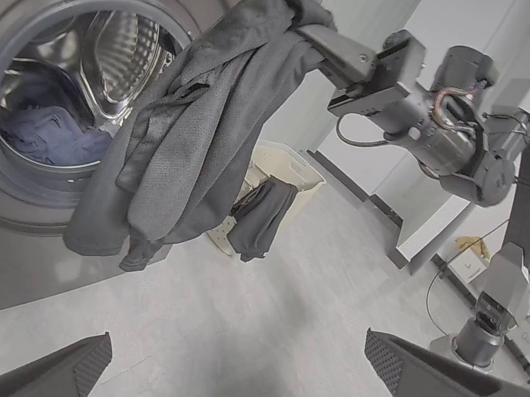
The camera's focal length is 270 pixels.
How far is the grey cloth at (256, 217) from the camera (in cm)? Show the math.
Actual span ~ 25.8 cm
Opposite edges: (238, 254), (276, 178)
Span in the image = sqrt((276 - 238)**2 + (254 - 178)**2) = 85 px
Distance from the camera = focal length * actual span / span in the image = 270 * 25.8 / 85 = 82.0 cm
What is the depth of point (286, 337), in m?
0.81
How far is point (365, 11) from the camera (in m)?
1.41
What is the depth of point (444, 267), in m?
2.07
